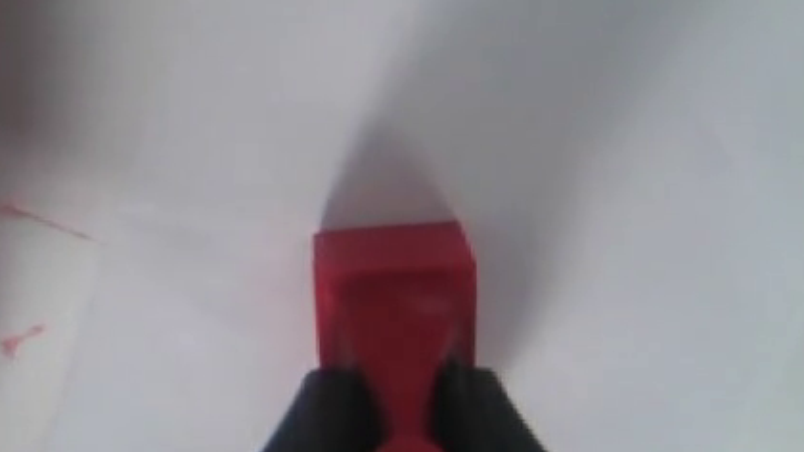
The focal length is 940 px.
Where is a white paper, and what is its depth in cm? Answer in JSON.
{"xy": [611, 18], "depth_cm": 12.6}
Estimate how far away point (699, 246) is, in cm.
13.8
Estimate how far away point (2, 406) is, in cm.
13.3
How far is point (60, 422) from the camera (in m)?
0.135
